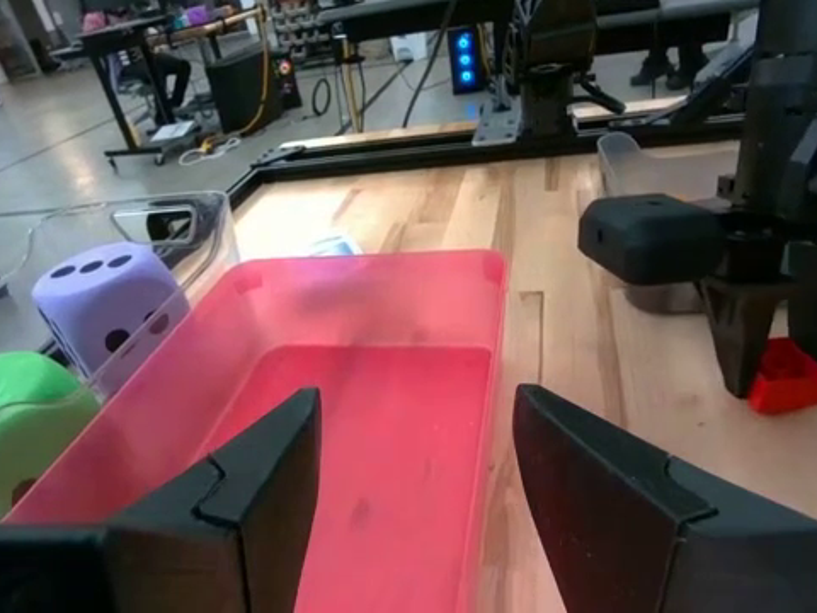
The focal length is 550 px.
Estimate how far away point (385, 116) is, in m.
3.609
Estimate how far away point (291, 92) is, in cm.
480.0
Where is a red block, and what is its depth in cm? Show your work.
Location: (788, 375)
Opposite edges: (780, 413), (802, 351)
Size in pixels = √((802 - 780)² + (413 - 351)²) = 66 px
Actual size ≈ 3.3 cm
Depth = focal length × actual size / size in pixels = 550 × 3.3 / 66 = 27.5 cm
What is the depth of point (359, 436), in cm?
31.4
